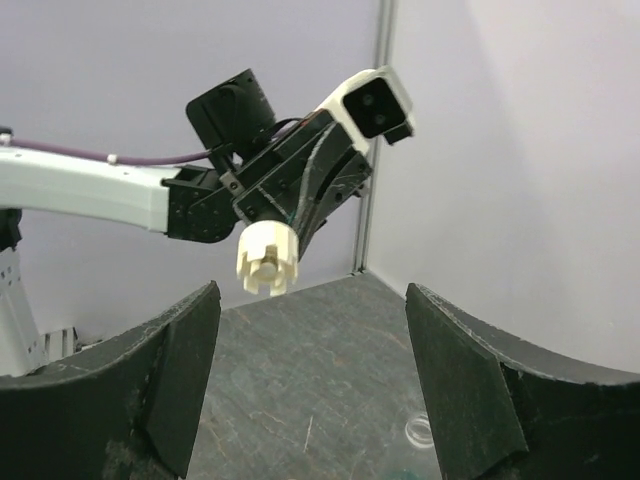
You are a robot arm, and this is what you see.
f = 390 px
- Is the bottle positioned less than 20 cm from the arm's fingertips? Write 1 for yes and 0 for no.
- 0
